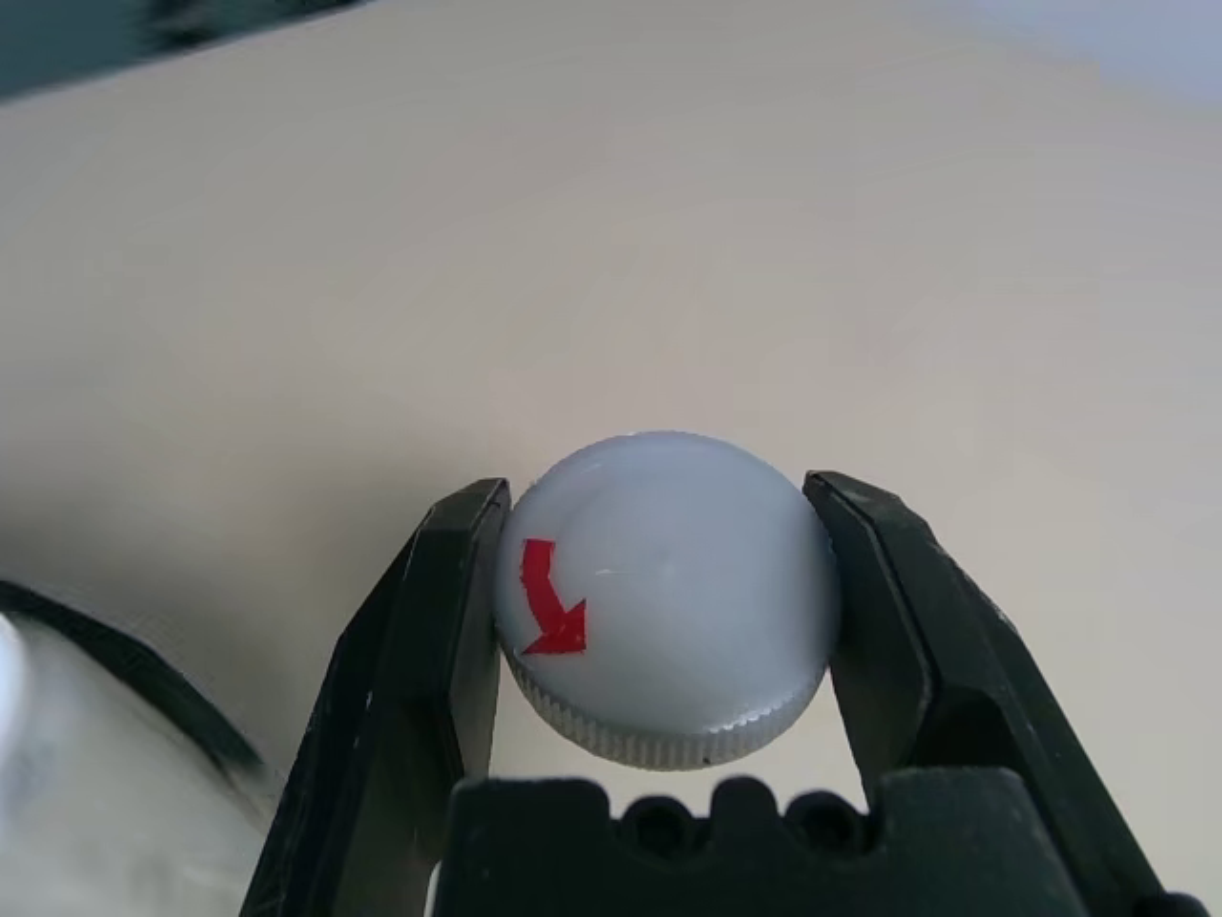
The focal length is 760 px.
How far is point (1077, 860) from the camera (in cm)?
6.5
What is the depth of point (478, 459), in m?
0.332
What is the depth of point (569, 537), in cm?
10.9
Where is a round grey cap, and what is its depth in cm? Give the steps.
Location: (663, 595)
Opposite edges: (495, 601), (837, 601)
Size in pixels = 837 - 495 = 342 px
Real size: about 4.9 cm
Distance from the camera = focal length * real size / size in pixels = 760 * 4.9 / 342 = 10.9 cm
